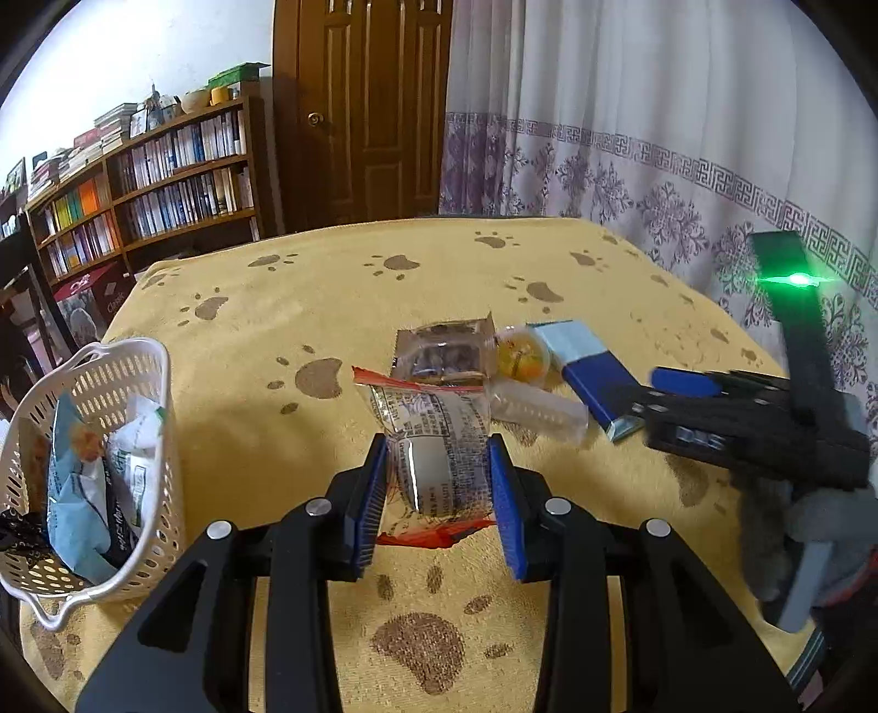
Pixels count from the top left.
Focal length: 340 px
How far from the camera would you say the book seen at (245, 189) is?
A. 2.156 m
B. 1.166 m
B. 1.166 m
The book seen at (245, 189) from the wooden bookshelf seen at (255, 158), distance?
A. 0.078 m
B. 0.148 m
B. 0.148 m
